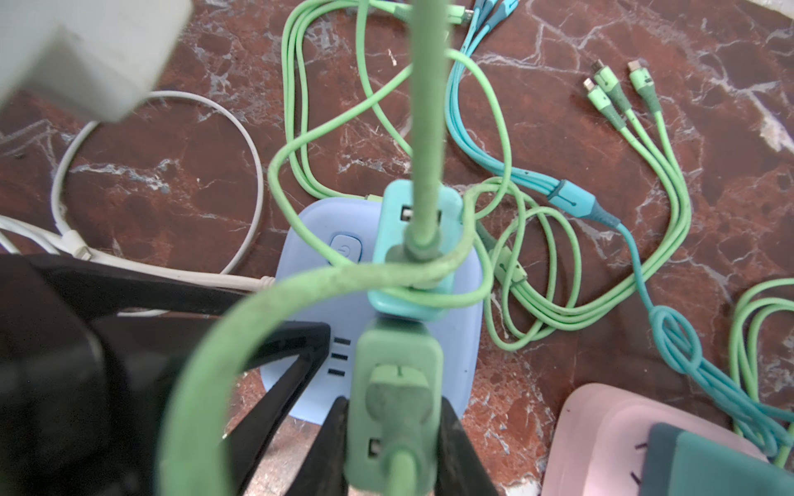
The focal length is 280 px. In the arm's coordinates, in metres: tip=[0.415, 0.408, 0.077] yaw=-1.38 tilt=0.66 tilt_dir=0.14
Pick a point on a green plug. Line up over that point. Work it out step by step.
Green plug: pixel (395, 365)
Spot straight below the gripper: (383, 409)
Gap right in the image ≈ 0.002 m
Gap up in the image ≈ 0.017 m
Image right, in the arm's axes = (cos(yaw), sin(yaw)) = (cos(-1.38), sin(-1.38)) = (0.190, -0.982)
Image up, in the arm's axes = (-sin(yaw), cos(yaw)) = (0.982, 0.190)
Move = gap right · image right + gap up · image up = 0.002 · (0.190, -0.982) + 0.017 · (0.982, 0.190) = (0.017, 0.001) m
Goal = tip + move = (0.415, 0.408) + (0.017, 0.001) = (0.432, 0.409) m
Distance to move = √(0.017² + 0.001²) = 0.017 m
Lined up before moving (within 0.02 m)? 0.017 < 0.02, so yes
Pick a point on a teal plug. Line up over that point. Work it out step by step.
Teal plug: pixel (387, 223)
Spot straight below the gripper: (383, 409)
Gap right in the image ≈ 0.000 m
Gap up in the image ≈ 0.055 m
Image right, in the arm's axes = (cos(yaw), sin(yaw)) = (cos(-1.38), sin(-1.38)) = (0.190, -0.982)
Image up, in the arm's axes = (-sin(yaw), cos(yaw)) = (0.982, 0.190)
Move = gap right · image right + gap up · image up = 0.000 · (0.190, -0.982) + 0.055 · (0.982, 0.190) = (0.054, 0.010) m
Goal = tip + move = (0.415, 0.408) + (0.054, 0.010) = (0.469, 0.418) m
Distance to move = √(0.054² + 0.010²) = 0.055 m
Lined up before moving (within 0.02 m)? 0.055 ≥ 0.02, so no
